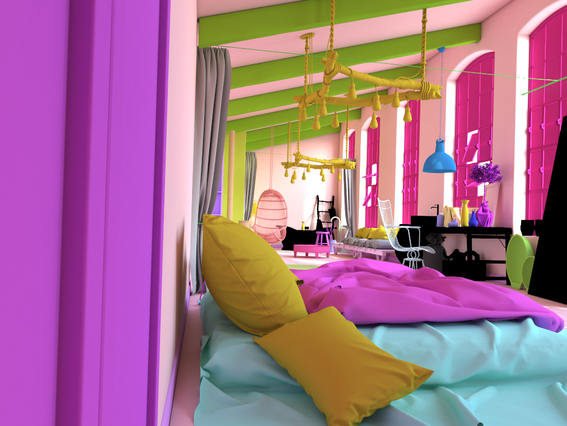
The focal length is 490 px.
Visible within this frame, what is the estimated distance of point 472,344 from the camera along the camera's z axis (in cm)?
247

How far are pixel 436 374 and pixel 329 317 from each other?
0.58 meters

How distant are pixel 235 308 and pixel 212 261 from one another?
278mm

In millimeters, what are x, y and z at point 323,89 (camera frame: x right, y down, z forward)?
(451, -1455, 5521)

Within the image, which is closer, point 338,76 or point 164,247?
point 164,247

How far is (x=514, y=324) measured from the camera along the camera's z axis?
2.87 m

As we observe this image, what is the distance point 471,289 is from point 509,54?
553 cm

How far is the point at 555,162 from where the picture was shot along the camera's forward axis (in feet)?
19.8

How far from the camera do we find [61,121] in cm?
44

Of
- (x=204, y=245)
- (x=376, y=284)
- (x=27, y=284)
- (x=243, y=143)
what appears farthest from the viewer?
(x=243, y=143)

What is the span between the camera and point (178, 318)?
8.76 ft

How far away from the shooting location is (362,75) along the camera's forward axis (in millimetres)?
5421

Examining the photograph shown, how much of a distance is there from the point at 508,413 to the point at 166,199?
65.5 inches

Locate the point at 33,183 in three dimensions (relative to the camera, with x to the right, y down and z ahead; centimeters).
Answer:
(-19, -3, 37)

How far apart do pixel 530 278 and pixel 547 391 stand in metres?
4.37

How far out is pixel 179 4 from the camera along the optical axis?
1889 millimetres

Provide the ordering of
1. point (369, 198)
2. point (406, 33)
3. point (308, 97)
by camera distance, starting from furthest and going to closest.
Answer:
1. point (369, 198)
2. point (406, 33)
3. point (308, 97)

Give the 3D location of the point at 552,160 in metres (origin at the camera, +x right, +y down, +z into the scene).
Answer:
(3.59, -0.78, 6.54)

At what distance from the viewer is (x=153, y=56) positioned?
1172 mm

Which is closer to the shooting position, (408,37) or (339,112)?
(408,37)

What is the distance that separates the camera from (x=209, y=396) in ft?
6.84

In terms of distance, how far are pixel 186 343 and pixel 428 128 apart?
788 cm
